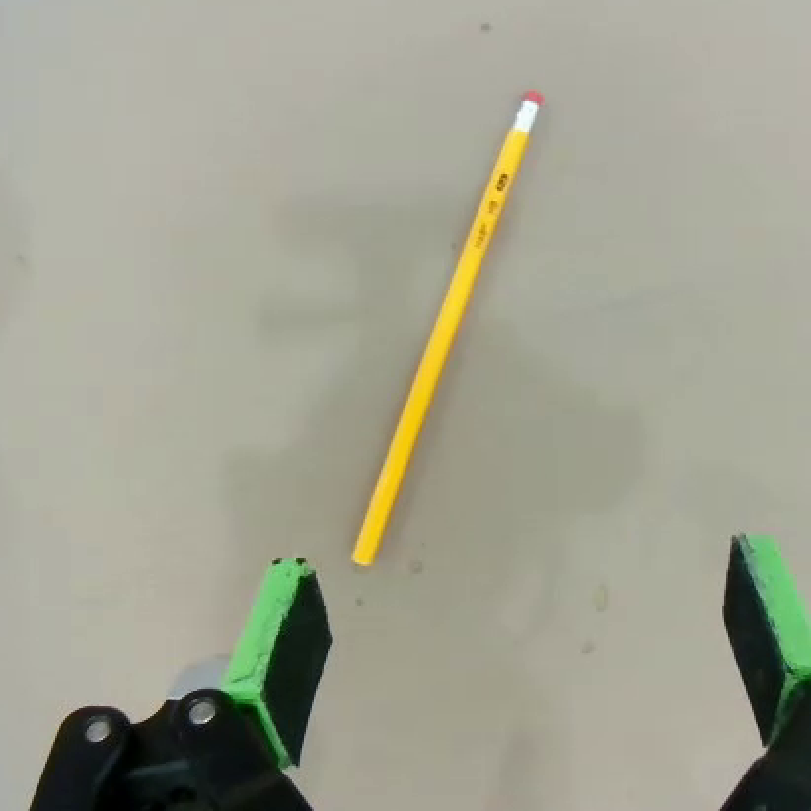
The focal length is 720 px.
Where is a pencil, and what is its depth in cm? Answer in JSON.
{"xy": [442, 336], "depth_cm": 25.7}
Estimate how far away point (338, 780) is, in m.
0.273
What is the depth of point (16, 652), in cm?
23.4
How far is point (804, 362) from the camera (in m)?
0.298
